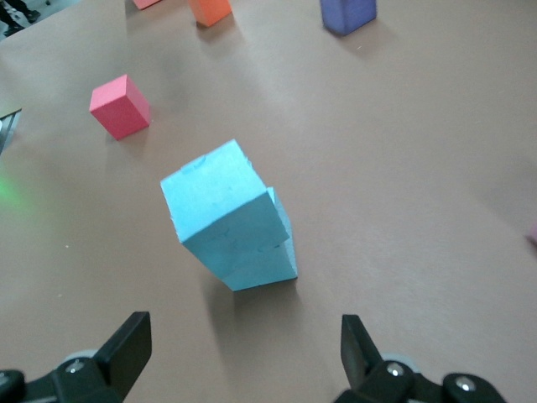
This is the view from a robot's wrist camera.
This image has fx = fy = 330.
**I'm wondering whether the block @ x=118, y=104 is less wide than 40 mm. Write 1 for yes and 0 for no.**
0

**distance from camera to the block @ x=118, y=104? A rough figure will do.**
about 467 mm

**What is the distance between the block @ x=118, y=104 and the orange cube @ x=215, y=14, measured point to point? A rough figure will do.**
about 313 mm

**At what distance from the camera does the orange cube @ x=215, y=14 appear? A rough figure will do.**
about 644 mm

